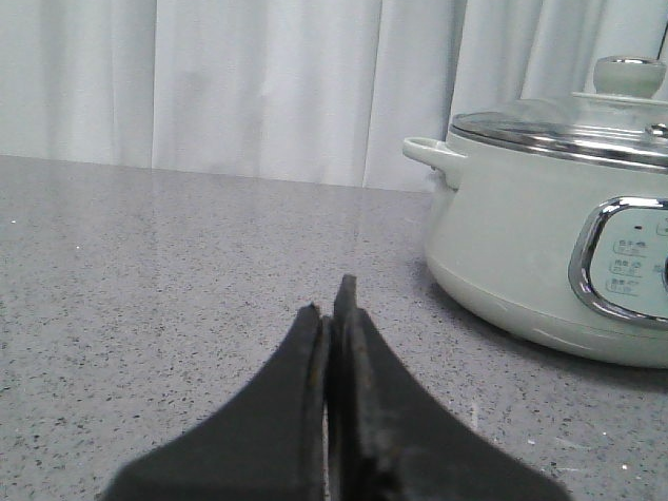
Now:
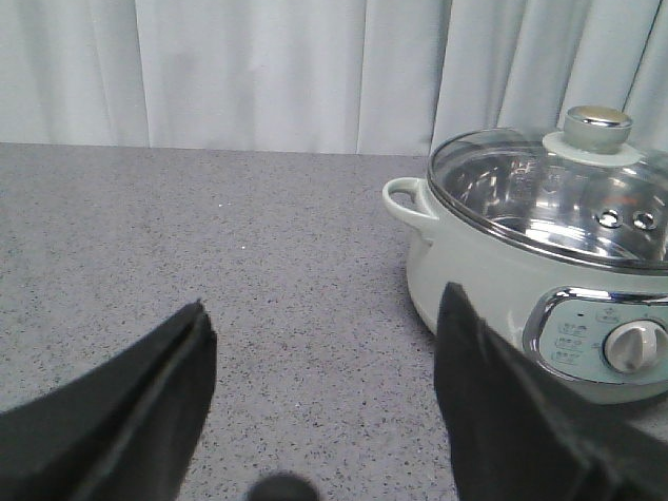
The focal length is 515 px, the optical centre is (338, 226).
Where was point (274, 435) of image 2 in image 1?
hidden
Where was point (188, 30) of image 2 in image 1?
[204, 50]
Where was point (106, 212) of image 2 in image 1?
[99, 205]
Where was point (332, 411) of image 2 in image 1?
hidden
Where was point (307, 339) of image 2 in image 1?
hidden
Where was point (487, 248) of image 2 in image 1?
[526, 169]
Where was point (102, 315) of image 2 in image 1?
[81, 274]
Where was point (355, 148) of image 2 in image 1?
[361, 180]
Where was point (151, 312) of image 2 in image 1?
[136, 275]
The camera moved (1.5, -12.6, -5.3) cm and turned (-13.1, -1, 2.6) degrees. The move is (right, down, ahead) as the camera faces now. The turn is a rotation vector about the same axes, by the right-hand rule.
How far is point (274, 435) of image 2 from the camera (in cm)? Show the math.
Same point in image 1: hidden, so can't triangulate
Depth by eye ≈ 36.2 cm
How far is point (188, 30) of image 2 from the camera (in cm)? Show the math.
Same point in image 1: (204, 50)
Lens distortion: small
With the camera's turn undone = (204, 50) rotated by (13.1, 1, -2.6) degrees = (187, -87)
Disparity in y = -87 − 30 = -117 px
Pixels from centre = -87 − 226 = -313 px
Depth = (focal length × move down − pixels from centre × move ahead) ÷ disparity = (515 × (-12.6) − (-313) × (-5.3)) ÷ (-117) = (-6489 − 1658.9) ÷ (-117) = -8147.9 ÷ (-117) = 69.6 cm
